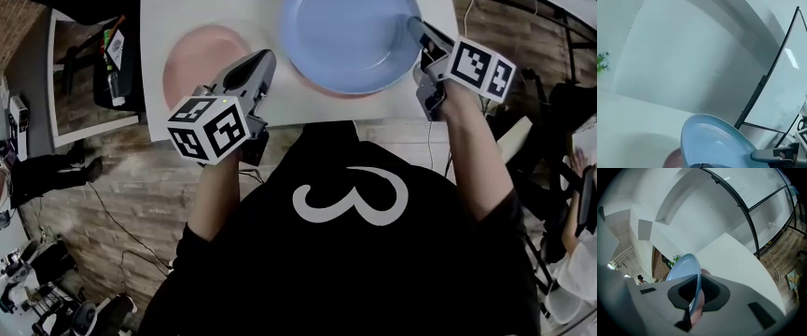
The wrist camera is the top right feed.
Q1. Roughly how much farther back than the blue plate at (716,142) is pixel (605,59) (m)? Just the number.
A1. 0.076

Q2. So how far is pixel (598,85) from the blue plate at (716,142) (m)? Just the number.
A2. 0.486

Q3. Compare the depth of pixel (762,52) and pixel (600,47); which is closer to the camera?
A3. pixel (600,47)

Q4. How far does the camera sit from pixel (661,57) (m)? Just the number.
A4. 0.659

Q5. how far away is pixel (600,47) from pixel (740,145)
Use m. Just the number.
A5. 0.583

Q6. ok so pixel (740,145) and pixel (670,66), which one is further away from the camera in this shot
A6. pixel (670,66)

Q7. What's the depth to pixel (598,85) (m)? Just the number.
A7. 0.380

